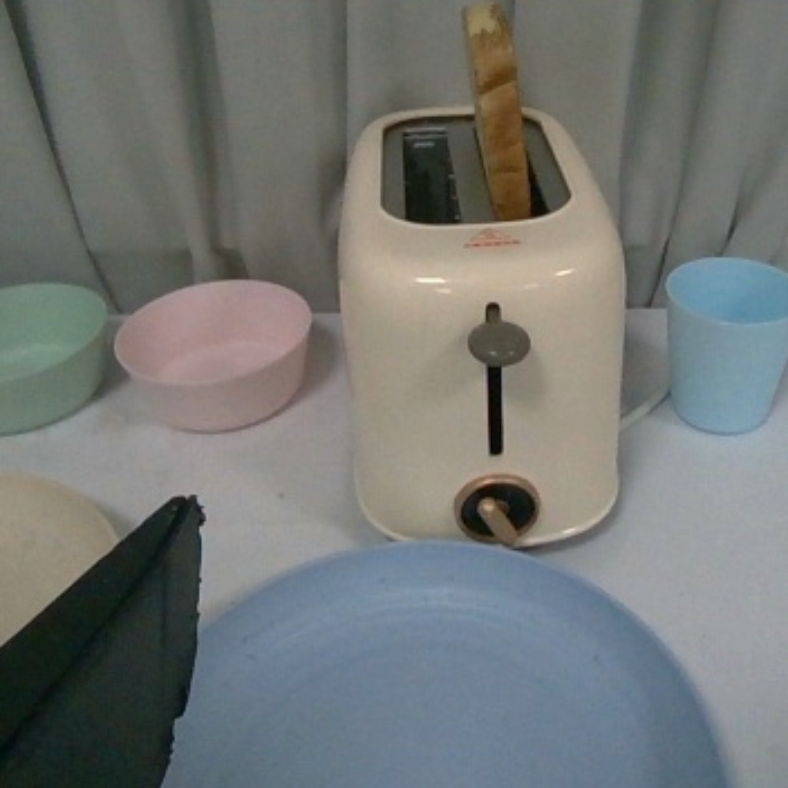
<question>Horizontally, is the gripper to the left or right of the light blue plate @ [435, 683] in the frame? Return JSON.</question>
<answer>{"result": "right"}</answer>
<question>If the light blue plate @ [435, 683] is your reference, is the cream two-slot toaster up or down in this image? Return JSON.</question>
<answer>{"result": "up"}</answer>
